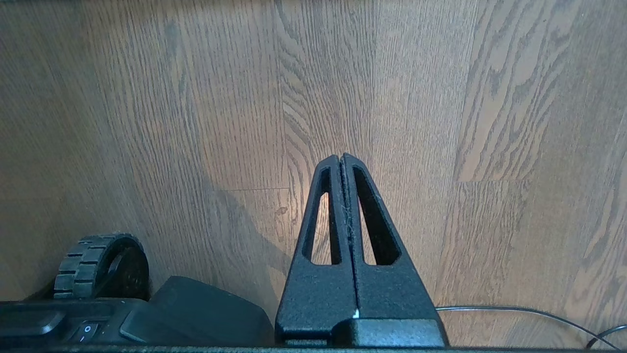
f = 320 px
The image puts pixel [462, 227] at a depth of 50.4cm.
Seen from the camera, the wheel @ [98, 267] lies at a depth of 42.1cm.
Measured in 3D, the distance from the wheel @ [98, 267] to pixel [462, 227] is 53.5cm.
The camera sees pixel [413, 139] at a depth of 44.8cm.
The depth of pixel [597, 157] is 46.3cm.
